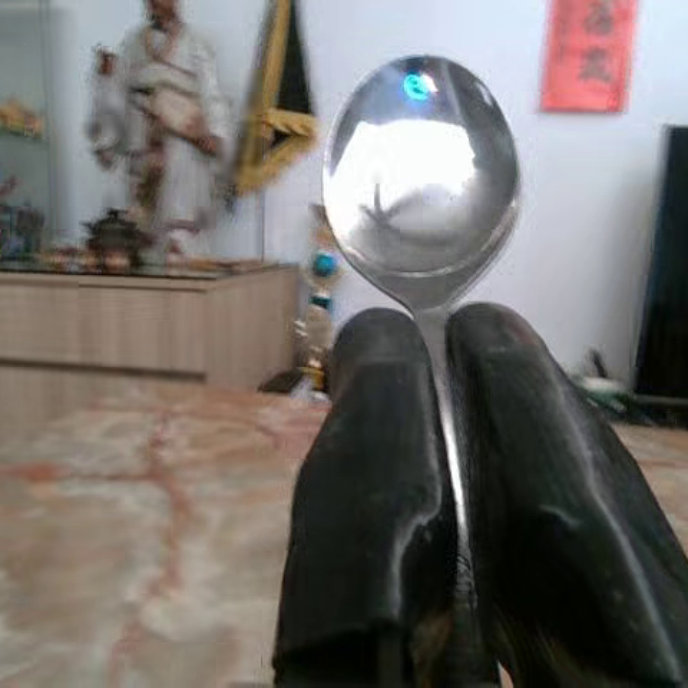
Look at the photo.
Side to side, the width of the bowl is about 44 mm.
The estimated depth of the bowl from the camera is 116 mm.
